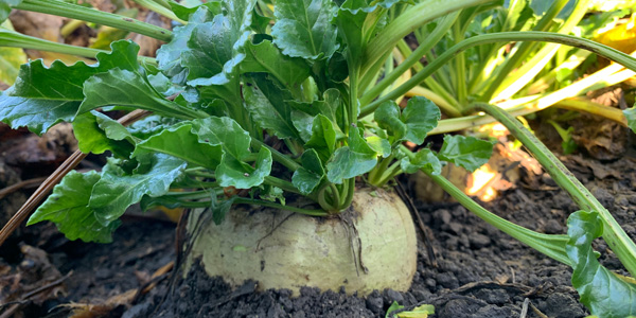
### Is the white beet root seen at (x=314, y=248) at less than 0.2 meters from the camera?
no

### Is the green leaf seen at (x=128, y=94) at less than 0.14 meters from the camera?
no

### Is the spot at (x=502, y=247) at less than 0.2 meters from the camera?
no

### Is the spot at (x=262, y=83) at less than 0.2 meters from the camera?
no

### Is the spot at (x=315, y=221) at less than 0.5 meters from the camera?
yes

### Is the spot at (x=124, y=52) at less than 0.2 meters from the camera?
no

